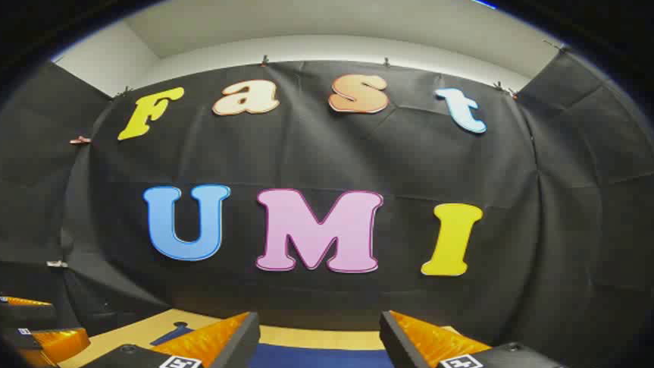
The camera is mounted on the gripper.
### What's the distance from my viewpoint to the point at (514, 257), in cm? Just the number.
62.7

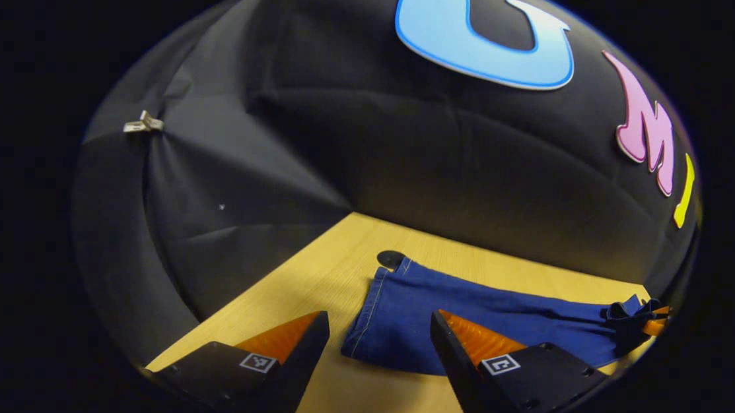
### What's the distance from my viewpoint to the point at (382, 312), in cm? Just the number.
23.4

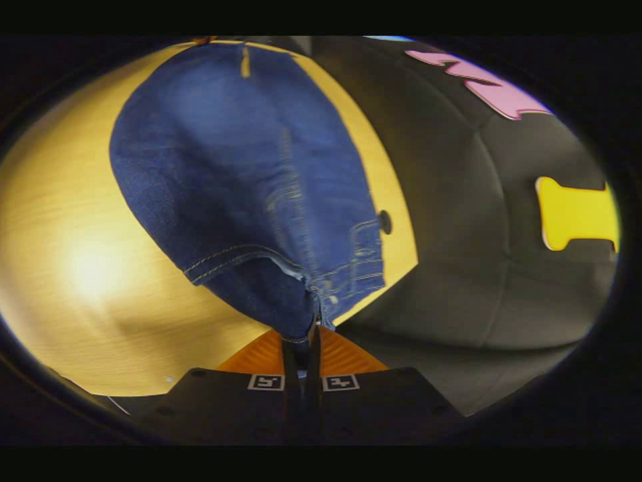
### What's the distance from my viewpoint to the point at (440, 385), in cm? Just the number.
28.5

